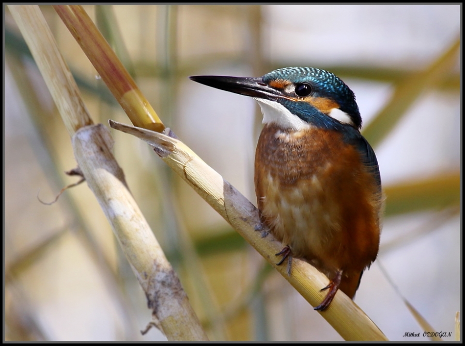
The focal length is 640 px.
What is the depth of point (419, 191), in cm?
32.9
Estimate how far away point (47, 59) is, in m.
0.255
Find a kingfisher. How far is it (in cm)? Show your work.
Location: (314, 172)
Endpoints: (281, 69), (353, 296)
Apparent size = √((353 − 281)² + (296 − 69)²) = 238 px
Actual size ≈ 11.3 cm
Distance from the camera = focal length × actual size ÷ apparent size = 640 × 11.3 ÷ 238 = 30.4 cm
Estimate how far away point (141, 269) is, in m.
0.247
